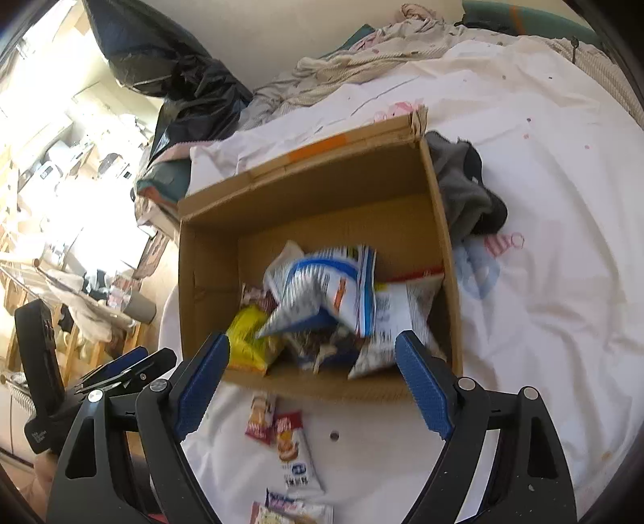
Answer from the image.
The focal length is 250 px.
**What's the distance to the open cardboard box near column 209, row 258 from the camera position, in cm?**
31.1

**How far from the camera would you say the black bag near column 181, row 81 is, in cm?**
70.1

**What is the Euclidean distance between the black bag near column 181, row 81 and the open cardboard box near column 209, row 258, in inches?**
37.2

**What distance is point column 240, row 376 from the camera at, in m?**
0.228

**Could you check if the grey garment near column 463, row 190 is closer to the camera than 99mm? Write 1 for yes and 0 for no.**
0

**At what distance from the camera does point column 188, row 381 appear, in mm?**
74

